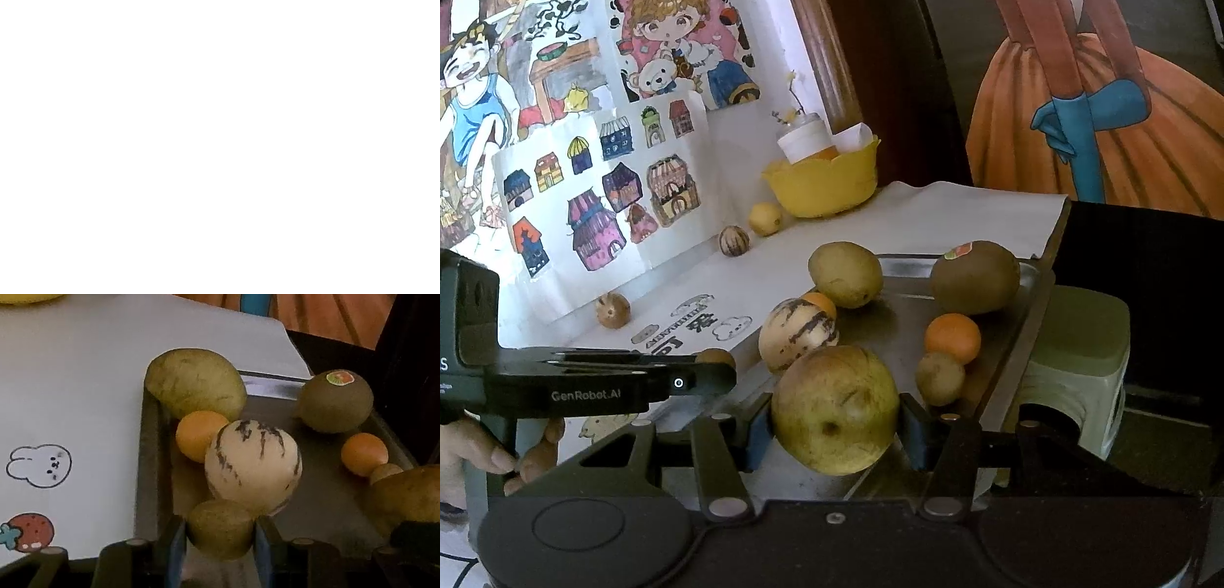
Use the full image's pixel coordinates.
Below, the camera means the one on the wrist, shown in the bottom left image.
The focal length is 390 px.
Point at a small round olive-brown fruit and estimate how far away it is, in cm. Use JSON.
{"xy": [220, 527], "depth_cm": 13.8}
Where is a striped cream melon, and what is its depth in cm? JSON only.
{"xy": [252, 466], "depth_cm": 19.0}
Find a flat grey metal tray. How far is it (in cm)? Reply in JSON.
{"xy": [153, 487], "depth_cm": 20.1}
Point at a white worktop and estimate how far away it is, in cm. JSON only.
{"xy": [32, 382], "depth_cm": 28.4}
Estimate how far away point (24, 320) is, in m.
0.38
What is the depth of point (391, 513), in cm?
17.4
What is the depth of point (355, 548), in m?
0.21
